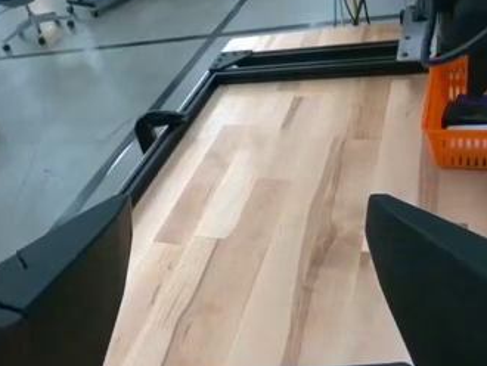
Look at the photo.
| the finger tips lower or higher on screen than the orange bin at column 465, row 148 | lower |
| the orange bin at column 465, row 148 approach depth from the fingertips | 33.4 centimeters |
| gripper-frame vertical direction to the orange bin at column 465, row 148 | down |
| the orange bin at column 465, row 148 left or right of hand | right |
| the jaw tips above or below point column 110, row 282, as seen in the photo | above |
